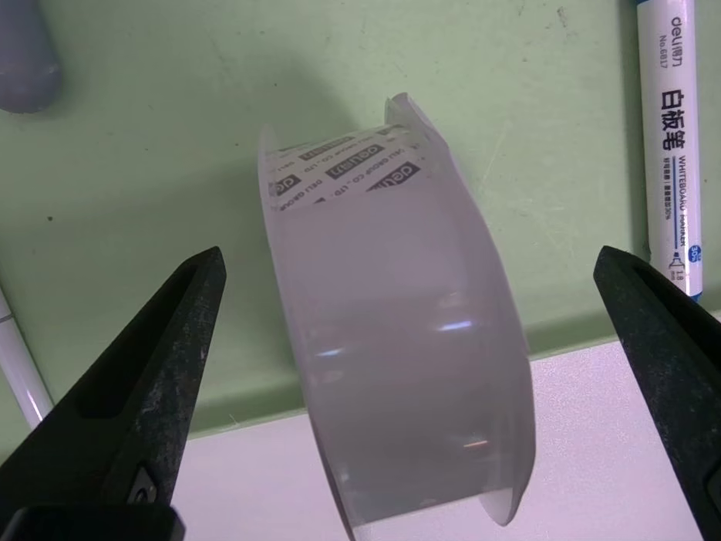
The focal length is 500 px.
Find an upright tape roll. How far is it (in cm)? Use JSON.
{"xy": [401, 339], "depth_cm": 8.3}
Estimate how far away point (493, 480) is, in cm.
9.8
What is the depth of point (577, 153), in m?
0.178
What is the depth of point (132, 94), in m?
0.161
